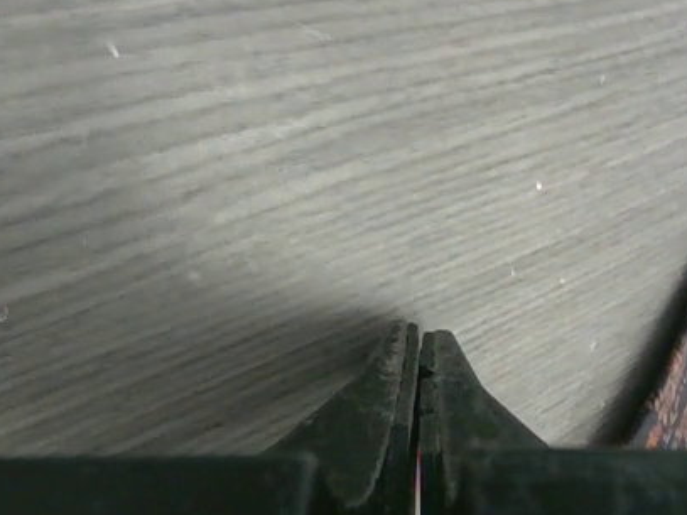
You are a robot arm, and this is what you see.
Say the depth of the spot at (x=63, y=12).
The spot at (x=63, y=12) sits about 108 mm away.
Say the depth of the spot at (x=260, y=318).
The spot at (x=260, y=318) sits about 133 mm away.
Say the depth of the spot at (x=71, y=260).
The spot at (x=71, y=260) sits about 115 mm away.
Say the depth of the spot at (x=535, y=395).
The spot at (x=535, y=395) sits about 177 mm away.
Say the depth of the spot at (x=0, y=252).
The spot at (x=0, y=252) sits about 110 mm away.
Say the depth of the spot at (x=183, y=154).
The spot at (x=183, y=154) sits about 121 mm away.
